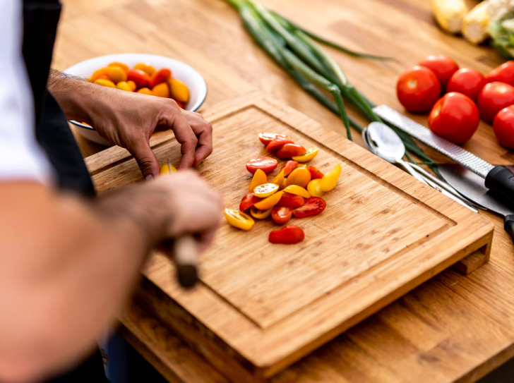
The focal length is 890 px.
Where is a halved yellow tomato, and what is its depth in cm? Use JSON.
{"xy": [269, 201], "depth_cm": 101.2}
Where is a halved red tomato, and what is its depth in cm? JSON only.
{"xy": [287, 235], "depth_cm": 97.6}
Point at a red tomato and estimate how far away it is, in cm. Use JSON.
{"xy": [455, 118], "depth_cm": 118.8}
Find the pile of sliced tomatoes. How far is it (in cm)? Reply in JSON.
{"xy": [284, 190], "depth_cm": 103.4}
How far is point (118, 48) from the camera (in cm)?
147.7
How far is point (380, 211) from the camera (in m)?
1.025
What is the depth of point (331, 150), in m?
1.129
